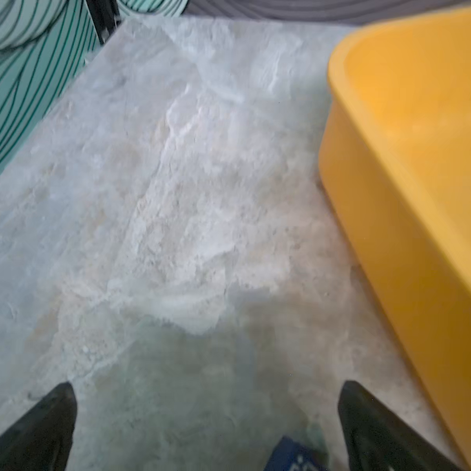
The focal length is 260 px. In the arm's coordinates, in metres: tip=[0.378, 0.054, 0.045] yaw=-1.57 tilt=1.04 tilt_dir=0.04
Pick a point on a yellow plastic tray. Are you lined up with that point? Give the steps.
Yellow plastic tray: at (453, 154)
Spot straight below the gripper: (212, 397)
Offset right in the image: about 0.179 m
Offset up in the image: about 0.142 m
Image right, in the arm's axes = (cos(yaw), sin(yaw)) = (cos(-1.57), sin(-1.57)) = (0.001, -1.000)
Image up, in the arm's axes = (-sin(yaw), cos(yaw)) = (1.000, 0.001)
Move = offset right * image right + offset up * image up = 0.179 * (0.001, -1.000) + 0.142 * (1.000, 0.001) = (0.142, -0.179) m
Goal = tip + move = (0.378, 0.054) + (0.142, -0.179) = (0.520, -0.125) m
Length of the move = sqrt(0.142^2 + (-0.179)^2) = 0.228 m
Lined up (within 0.02 m)? 0.228 >= 0.02, so no
